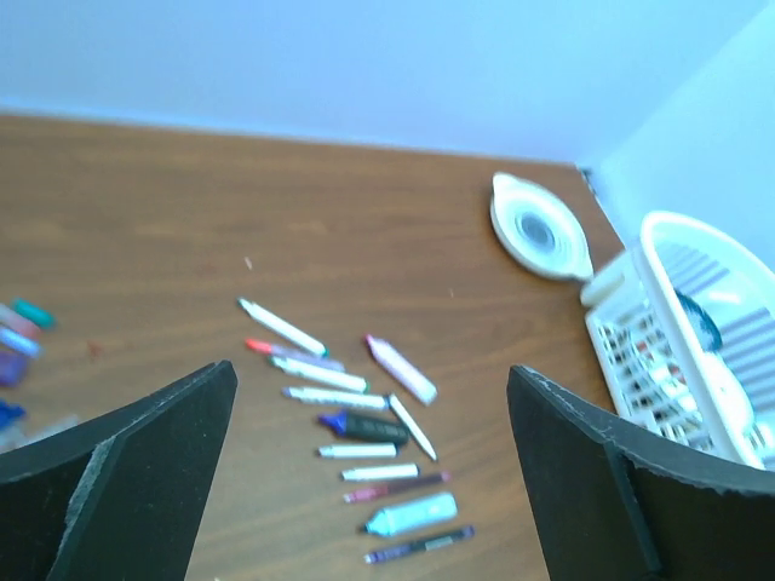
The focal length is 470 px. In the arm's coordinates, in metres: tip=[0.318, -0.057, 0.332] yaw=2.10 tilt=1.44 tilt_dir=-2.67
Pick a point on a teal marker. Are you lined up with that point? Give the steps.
Teal marker: at (396, 519)
Going straight down, the gripper lands at: (229, 519)
Gap right in the picture ≈ 0.150 m
Gap up in the picture ≈ 0.006 m
Picture right, in the arm's axes = (cos(yaw), sin(yaw)) = (cos(2.10), sin(2.10)) = (-0.505, 0.863)
Picture up, in the arm's axes = (-sin(yaw), cos(yaw)) = (-0.863, -0.505)
Move = gap right · picture right + gap up · picture up = 0.150 · (-0.505, 0.863) + 0.006 · (-0.863, -0.505) = (-0.081, 0.126) m
Goal = tip + move = (0.318, -0.057) + (-0.081, 0.126) = (0.237, 0.069) m
Length of the move = √((-0.081)² + 0.126²) = 0.150 m
Lined up (within 0.02 m)? 0.150 ≥ 0.02, so no
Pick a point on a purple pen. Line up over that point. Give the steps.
Purple pen: at (448, 538)
Going straight down, the gripper lands at: (229, 519)
Gap right in the picture ≈ 0.211 m
Gap up in the picture ≈ -0.005 m
Picture right, in the arm's axes = (cos(yaw), sin(yaw)) = (cos(2.10), sin(2.10)) = (-0.505, 0.863)
Picture up, in the arm's axes = (-sin(yaw), cos(yaw)) = (-0.863, -0.505)
Move = gap right · picture right + gap up · picture up = 0.211 · (-0.505, 0.863) + (-0.005) · (-0.863, -0.505) = (-0.102, 0.185) m
Goal = tip + move = (0.318, -0.057) + (-0.102, 0.185) = (0.216, 0.128) m
Length of the move = √((-0.102)² + 0.185²) = 0.211 m
Lined up already (within 0.02 m)? 0.211 ≥ 0.02, so no
